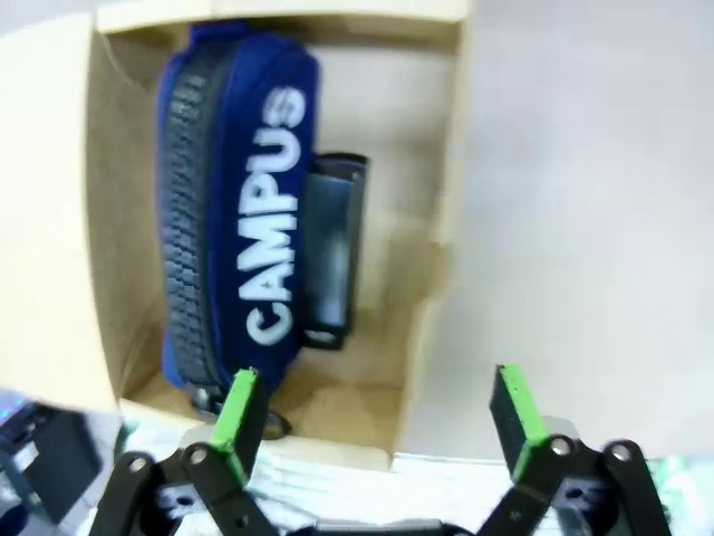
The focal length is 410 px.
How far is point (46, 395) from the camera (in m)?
0.222
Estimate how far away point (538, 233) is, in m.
0.240
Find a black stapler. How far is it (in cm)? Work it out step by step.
Pixel: (330, 246)
Edge pixels: (303, 248), (359, 253)
Size in the image = √((359 − 303)² + (253 − 248)²) = 56 px
Physical size ≈ 3.1 cm
Depth = focal length × physical size ÷ size in the image = 410 × 3.1 ÷ 56 = 22.7 cm
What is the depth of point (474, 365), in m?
0.276
